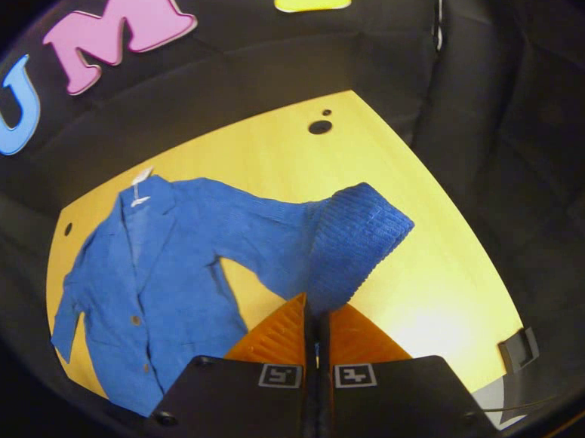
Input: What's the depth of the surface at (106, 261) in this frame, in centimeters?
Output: About 43.4 centimeters from the camera.
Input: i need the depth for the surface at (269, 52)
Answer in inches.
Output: I'd estimate 16.6 inches.
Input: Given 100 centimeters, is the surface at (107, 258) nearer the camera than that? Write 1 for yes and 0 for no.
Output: 1
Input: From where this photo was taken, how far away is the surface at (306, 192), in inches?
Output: Roughly 16.0 inches.
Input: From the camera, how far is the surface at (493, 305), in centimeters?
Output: 22.0 centimeters from the camera.
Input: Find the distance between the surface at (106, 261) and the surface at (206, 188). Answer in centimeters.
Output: Somewhere around 32.1 centimeters.
